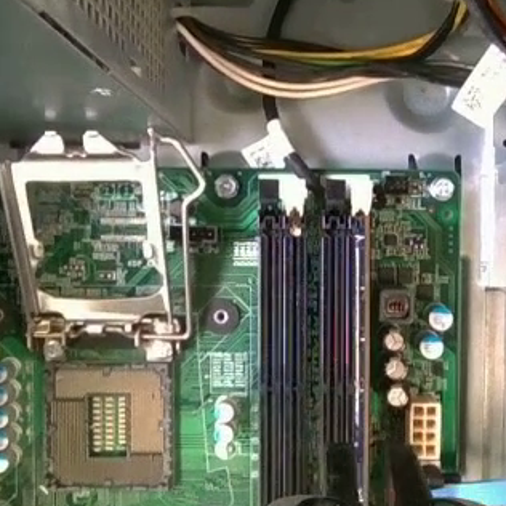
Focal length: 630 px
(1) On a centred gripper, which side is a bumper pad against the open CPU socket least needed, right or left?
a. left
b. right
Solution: b
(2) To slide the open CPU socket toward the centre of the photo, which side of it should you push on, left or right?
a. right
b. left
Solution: b
